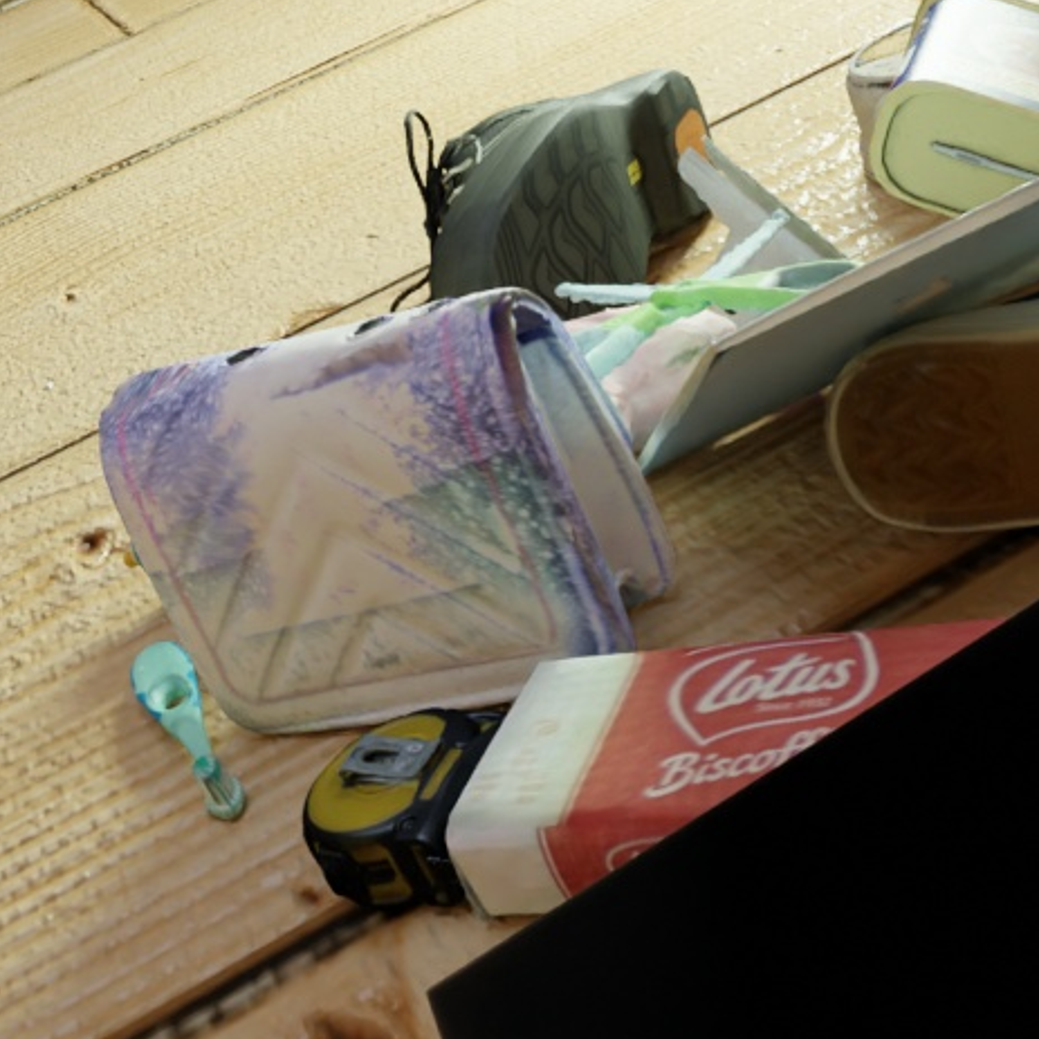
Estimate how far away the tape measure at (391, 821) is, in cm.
58.4
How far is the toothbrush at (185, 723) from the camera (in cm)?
69.6
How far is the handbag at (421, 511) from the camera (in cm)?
65.7
